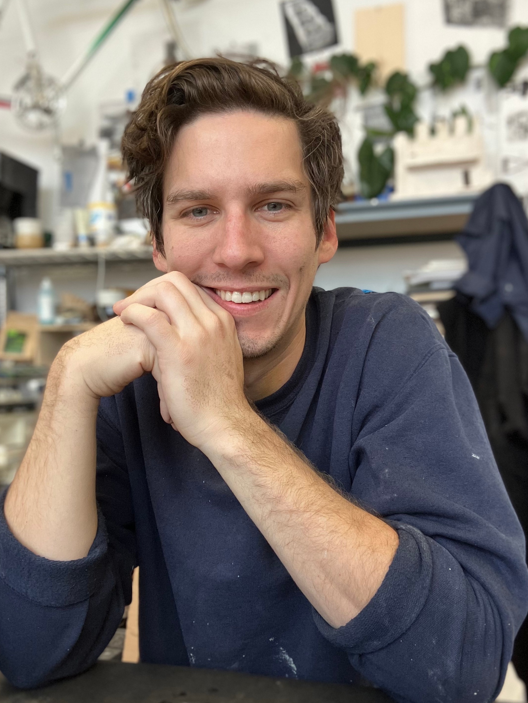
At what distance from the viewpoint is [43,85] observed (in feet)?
7.68

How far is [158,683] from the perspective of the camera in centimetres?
61

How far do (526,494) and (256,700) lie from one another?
1.16 meters

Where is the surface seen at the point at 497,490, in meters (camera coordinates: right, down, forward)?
(0.26, 0.15, 0.68)

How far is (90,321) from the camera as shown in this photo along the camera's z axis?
7.46 ft

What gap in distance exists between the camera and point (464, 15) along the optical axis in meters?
2.18

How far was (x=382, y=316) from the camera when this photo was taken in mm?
849

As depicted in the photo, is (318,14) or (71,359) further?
(318,14)

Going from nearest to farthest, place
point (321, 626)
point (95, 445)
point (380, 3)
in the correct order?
point (321, 626)
point (95, 445)
point (380, 3)

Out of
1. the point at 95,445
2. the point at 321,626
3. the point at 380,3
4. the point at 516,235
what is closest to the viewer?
the point at 321,626

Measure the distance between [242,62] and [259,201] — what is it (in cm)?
26

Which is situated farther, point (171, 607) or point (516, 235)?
point (516, 235)

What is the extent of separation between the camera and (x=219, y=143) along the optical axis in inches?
32.6

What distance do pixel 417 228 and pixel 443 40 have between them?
2.38 feet

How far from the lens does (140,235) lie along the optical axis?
7.14 ft

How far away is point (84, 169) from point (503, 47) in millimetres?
1646

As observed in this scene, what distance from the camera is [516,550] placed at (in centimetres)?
66

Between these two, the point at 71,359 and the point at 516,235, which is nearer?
the point at 71,359

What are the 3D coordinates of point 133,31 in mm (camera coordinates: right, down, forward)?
(-551, -1357, 2549)

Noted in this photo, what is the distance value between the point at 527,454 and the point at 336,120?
1.01m

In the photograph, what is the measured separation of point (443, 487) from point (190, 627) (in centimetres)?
40

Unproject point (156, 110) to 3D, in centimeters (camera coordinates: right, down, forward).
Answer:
(-16, -35, 89)

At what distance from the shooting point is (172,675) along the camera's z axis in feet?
2.07
